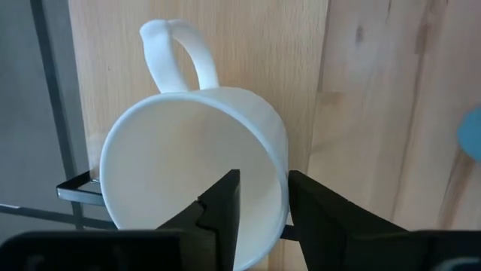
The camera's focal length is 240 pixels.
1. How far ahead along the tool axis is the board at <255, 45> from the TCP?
It's 11.0 cm.
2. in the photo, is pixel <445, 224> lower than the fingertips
Yes.
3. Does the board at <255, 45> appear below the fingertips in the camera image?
No.
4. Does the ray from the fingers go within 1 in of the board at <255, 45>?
no
